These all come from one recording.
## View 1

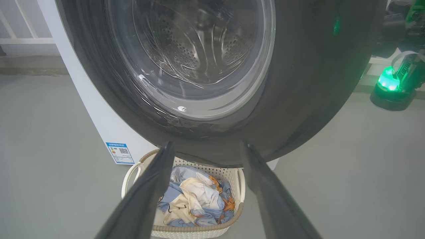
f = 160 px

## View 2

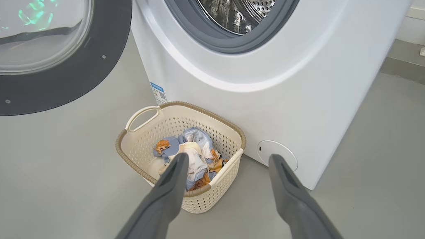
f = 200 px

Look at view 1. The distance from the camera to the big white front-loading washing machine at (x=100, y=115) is 43.5 cm.
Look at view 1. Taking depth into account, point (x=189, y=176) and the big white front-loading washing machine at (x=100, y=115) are 30.1 cm apart.
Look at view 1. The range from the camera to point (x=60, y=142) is 65.0 cm.
